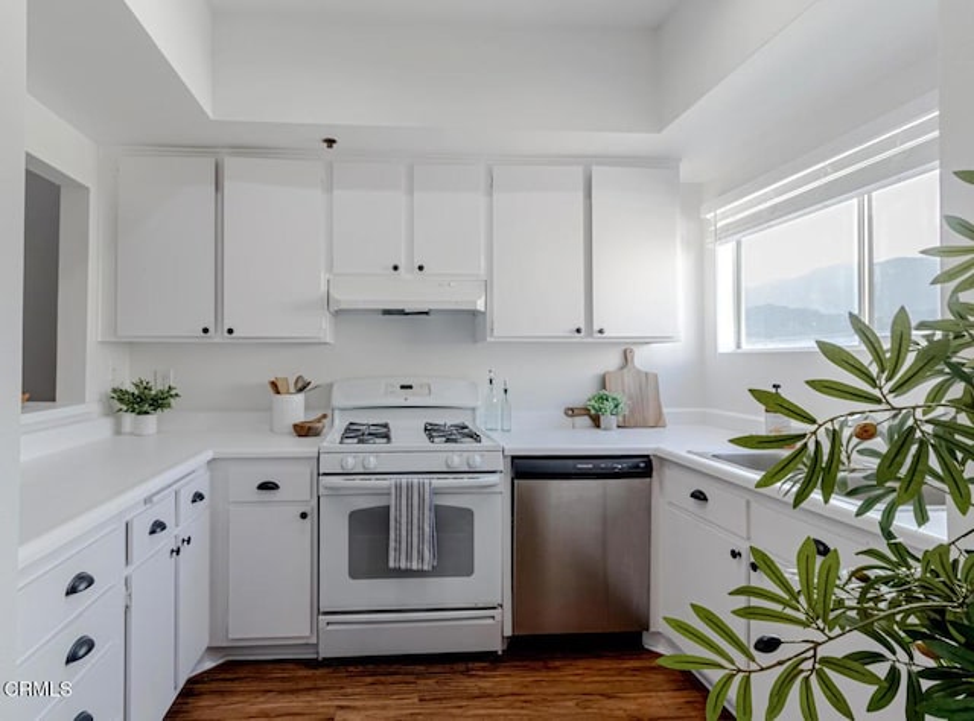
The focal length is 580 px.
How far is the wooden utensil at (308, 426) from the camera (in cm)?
267.6
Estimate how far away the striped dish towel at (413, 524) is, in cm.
230.7
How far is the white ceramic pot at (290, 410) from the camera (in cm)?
279.5
